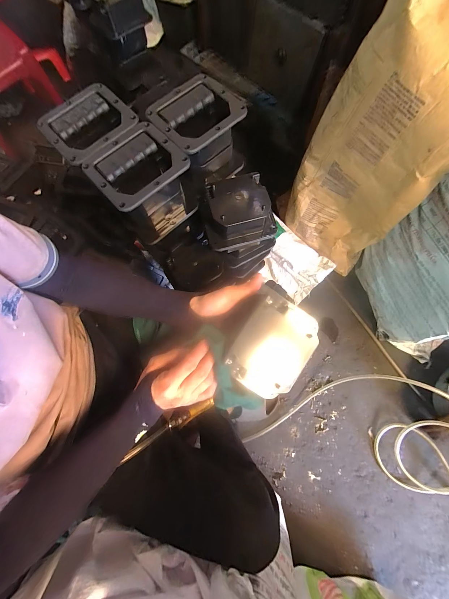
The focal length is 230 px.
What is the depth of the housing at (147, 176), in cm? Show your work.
Edge pixels: (111, 143), (180, 225)
Real size ≈ 20.9 cm
Size in the image = √((180 - 111)² + (225 - 143)²) = 107 px
Depth = focal length × real size / size in the image = 230 × 20.9 / 107 = 44.9 cm
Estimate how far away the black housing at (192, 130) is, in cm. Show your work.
Edge pixels: (171, 91), (241, 169)
Real size ≈ 20.8 cm
Size in the image = √((241 - 171)² + (169 - 91)²) = 105 px
Depth = focal length × real size / size in the image = 230 × 20.8 / 105 = 45.6 cm
